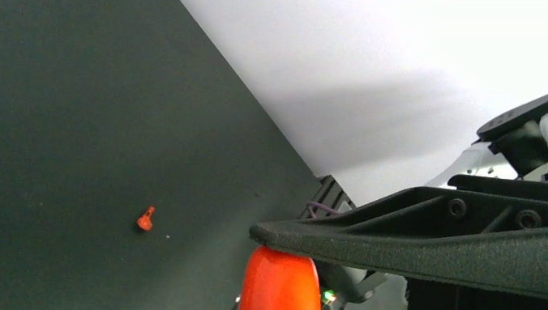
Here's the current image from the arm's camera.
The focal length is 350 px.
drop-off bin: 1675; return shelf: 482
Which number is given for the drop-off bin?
1675

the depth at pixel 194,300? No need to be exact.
16 inches

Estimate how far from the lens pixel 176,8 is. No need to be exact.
28 inches

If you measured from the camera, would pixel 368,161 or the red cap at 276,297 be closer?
the red cap at 276,297

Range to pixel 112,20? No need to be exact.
22 inches

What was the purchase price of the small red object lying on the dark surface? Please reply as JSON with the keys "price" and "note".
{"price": null, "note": "The price cannot be determined from the photo."}

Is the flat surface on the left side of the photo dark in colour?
Yes, the surface on the left is dark.

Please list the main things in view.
Dark surface, white surface, small red object, black gripper part, orange-red object, some equipment

